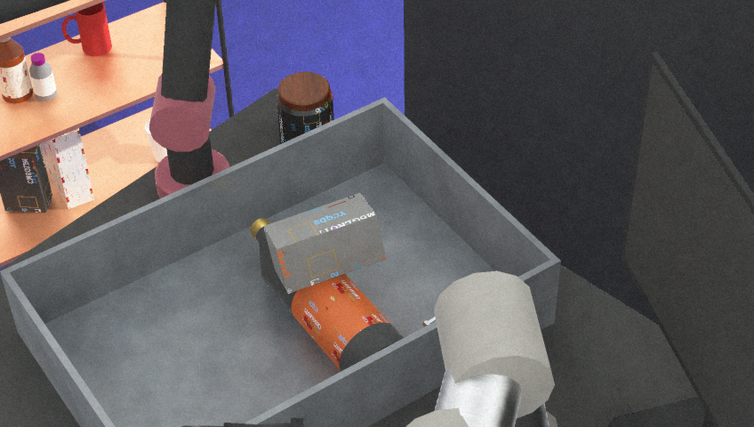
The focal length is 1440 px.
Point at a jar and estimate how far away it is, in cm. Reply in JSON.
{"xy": [302, 104], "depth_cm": 210.0}
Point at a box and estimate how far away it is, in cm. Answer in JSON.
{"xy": [324, 242], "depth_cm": 183.7}
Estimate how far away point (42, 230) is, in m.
3.317
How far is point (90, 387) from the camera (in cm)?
186.8
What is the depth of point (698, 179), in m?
1.564
